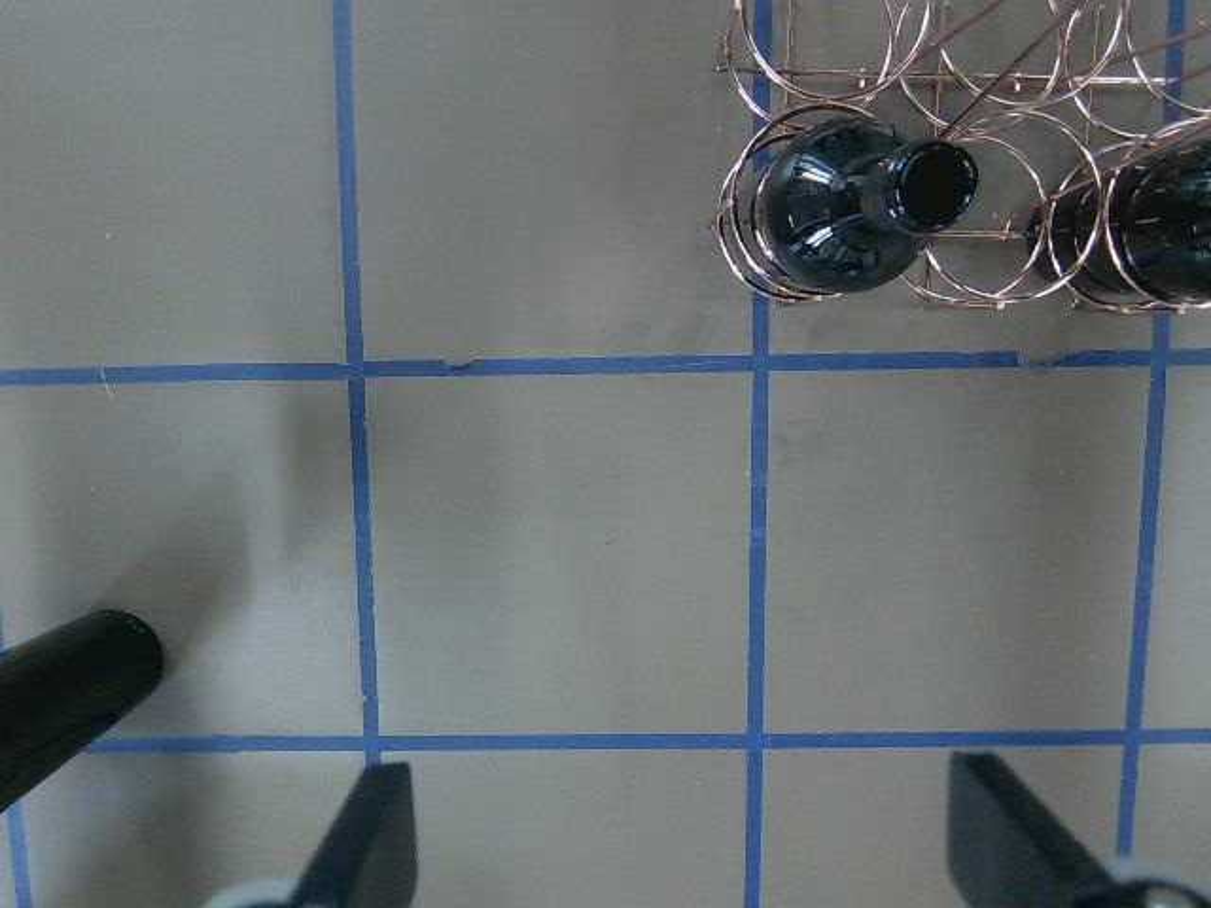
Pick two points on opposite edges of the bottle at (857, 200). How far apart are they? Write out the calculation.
Real size ≈ 7.0 cm
Opposite edges: (797, 137), (915, 260)
Apparent size = √((915 - 797)² + (260 - 137)²) = 170 px
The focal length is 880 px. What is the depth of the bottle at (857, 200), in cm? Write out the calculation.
Distance from the camera = focal length × real size / apparent size = 880 × 7.0 / 170 = 36.2 cm
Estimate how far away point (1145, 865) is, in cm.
56.7
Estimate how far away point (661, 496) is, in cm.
54.3
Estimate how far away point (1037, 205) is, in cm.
51.4
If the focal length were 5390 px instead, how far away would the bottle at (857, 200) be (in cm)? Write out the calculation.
Distance from the camera = focal length × real size / apparent size = 5390 × 7.0 / 170 = 221.9 cm
